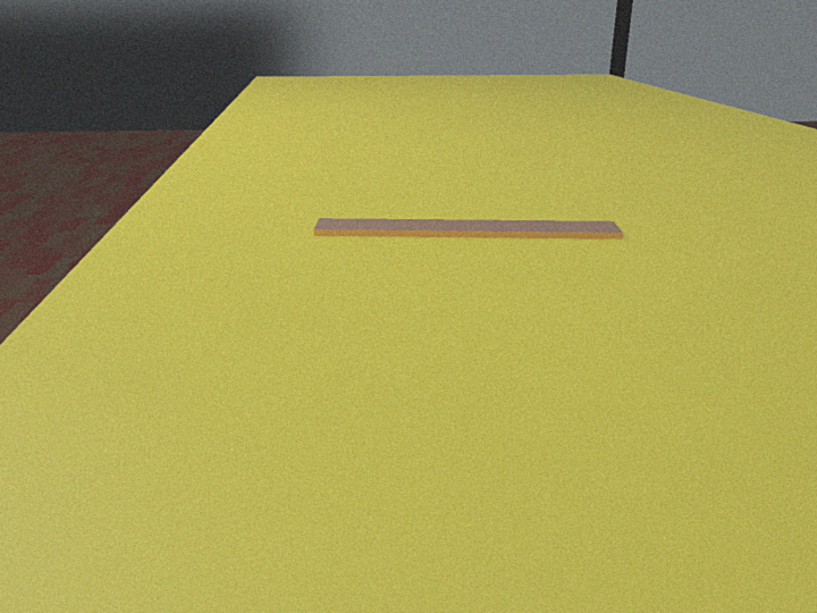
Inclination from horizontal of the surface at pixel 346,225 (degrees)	1
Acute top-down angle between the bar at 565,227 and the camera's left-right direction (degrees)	2
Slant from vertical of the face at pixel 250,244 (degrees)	90
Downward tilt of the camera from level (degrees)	23
